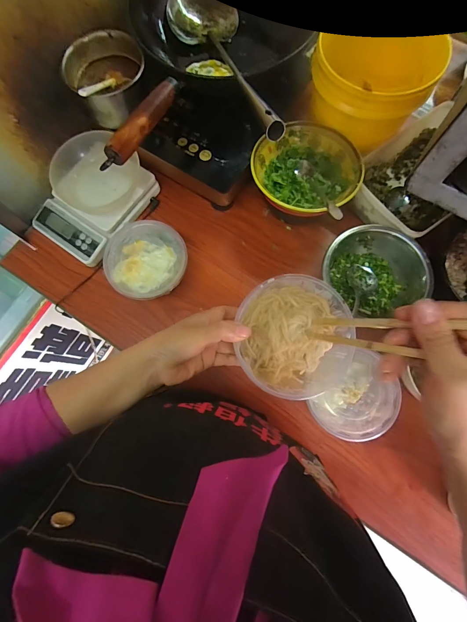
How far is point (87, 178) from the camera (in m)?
0.54
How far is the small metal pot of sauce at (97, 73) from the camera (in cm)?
51.7
